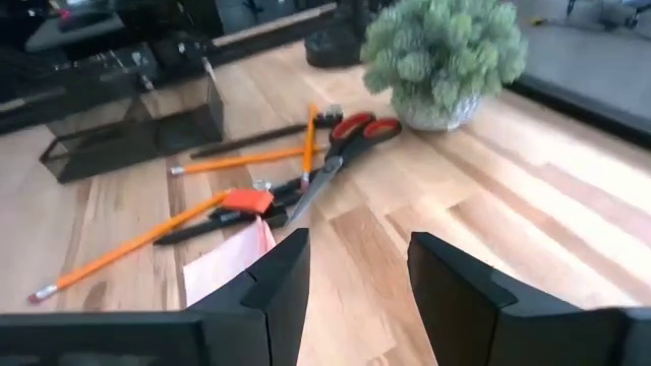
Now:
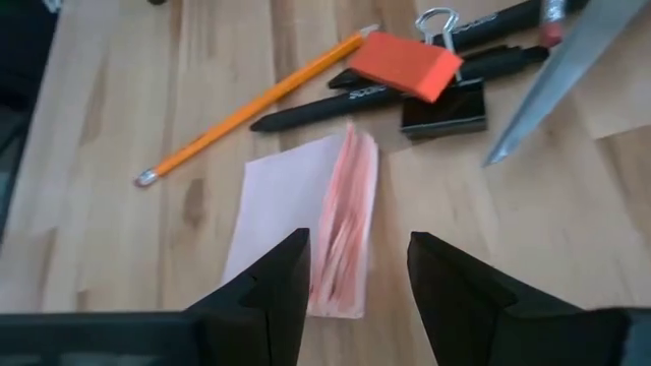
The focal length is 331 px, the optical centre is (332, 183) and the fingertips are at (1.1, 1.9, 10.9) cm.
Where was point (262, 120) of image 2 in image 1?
[163, 237]
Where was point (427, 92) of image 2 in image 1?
[260, 209]
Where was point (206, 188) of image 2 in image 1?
[108, 287]
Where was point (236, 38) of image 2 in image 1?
[140, 198]
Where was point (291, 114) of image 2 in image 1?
[185, 231]
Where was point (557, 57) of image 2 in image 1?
[311, 185]
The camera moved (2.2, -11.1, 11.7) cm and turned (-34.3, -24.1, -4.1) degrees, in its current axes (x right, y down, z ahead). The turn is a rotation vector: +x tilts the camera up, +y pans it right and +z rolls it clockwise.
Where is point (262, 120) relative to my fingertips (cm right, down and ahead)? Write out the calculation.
Same point in image 1: (163, 237)
Lens distortion: small
With the camera's turn undone = (163, 237) rotated by (34.3, 24.1, 4.1) degrees = (315, 24)
Disparity in y = 24 - 120 = -96 px
Pixels from centre = 24 - 183 = -159 px
Depth = (focal length * move down - pixels from centre * move ahead) / disparity = (331 * (-11.1) - (-159) * 11.7) / (-96) = (-3674.1 - (-1860.3)) / (-96) = -1813.8 / (-96) = 18.9 cm
Right of the camera = (x - centre x) * depth / focal length = (262 - 332) * 18.9 / 331 = -4.0 cm
Down from the camera = (y - centre y) * depth / focal length = (120 - 183) * 18.9 / 331 = -3.6 cm
Offset = (right, down, depth) - fingertips = (-4.0, -3.6, 18.9) - (1.1, 1.9, 10.9) = (-5.1, -5.5, 8.0) cm
Would the fingertips close on that exact spot? no
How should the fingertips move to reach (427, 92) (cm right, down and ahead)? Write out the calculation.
Same point in image 1: (260, 209)
Lens distortion: small
With the camera's turn undone = (260, 209) rotated by (34.3, 24.1, 4.1) degrees = (412, -11)
Disparity in y = -11 - 92 = -103 px
Pixels from centre = -11 - 183 = -194 px
Depth = (focal length * move down - pixels from centre * move ahead) / disparity = (331 * (-11.1) - (-194) * 11.7) / (-103) = (-3674.1 - (-2269.8)) / (-103) = -1404.3 / (-103) = 13.6 cm
Right of the camera = (x - centre x) * depth / focal length = (427 - 332) * 13.6 / 331 = 3.9 cm
Down from the camera = (y - centre y) * depth / focal length = (92 - 183) * 13.6 / 331 = -3.7 cm
Offset = (right, down, depth) - fingertips = (3.9, -3.7, 13.6) - (1.1, 1.9, 10.9) = (2.8, -5.6, 2.7) cm
Would the fingertips close on that exact spot? no
